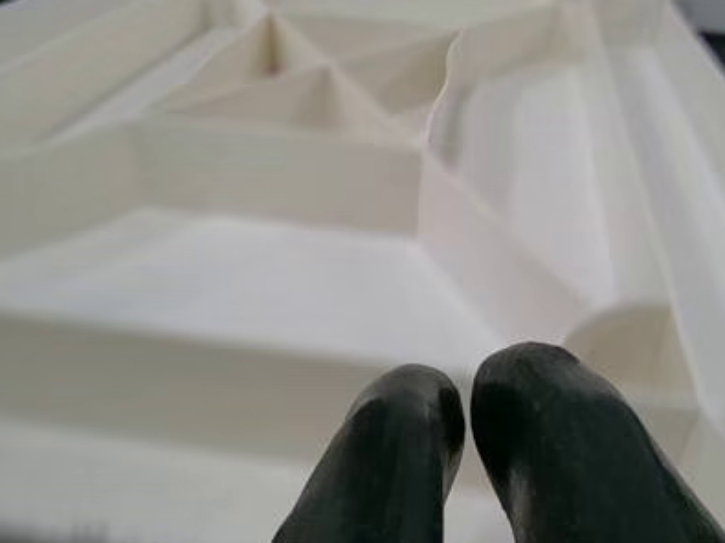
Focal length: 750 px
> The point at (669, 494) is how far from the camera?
approximately 2.5 inches
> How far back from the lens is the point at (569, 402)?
approximately 2.9 inches
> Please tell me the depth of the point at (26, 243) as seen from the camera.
approximately 7.8 inches
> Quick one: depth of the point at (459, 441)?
approximately 3.7 inches
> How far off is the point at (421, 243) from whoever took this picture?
approximately 8.1 inches
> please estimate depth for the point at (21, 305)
approximately 6.9 inches
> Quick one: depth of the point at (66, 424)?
approximately 5.4 inches
